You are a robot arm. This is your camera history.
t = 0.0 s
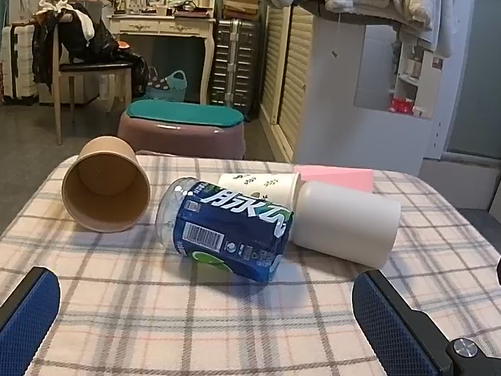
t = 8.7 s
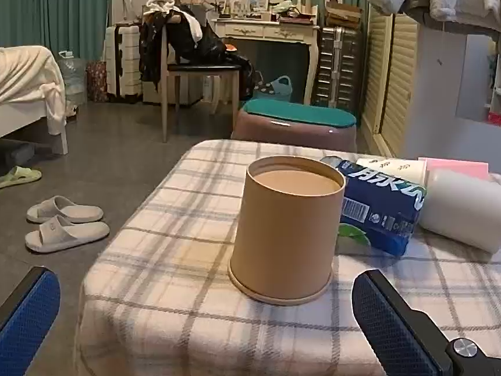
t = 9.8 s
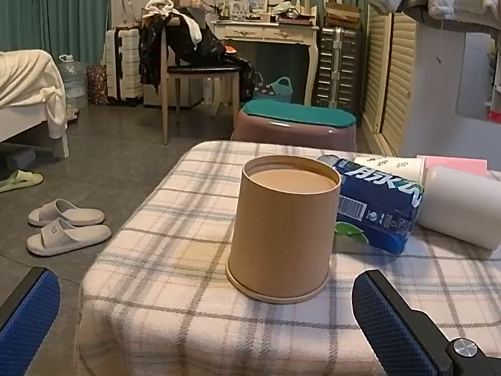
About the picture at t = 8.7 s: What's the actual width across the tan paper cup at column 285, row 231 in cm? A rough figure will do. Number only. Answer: 7
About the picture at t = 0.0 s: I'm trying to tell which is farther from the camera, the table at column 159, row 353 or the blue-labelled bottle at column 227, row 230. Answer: blue-labelled bottle
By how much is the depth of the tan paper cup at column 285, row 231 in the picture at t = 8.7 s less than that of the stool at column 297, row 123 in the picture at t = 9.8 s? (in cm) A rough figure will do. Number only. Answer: 64
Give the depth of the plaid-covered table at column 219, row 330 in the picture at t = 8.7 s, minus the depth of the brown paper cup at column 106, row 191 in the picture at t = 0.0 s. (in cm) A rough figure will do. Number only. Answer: -15
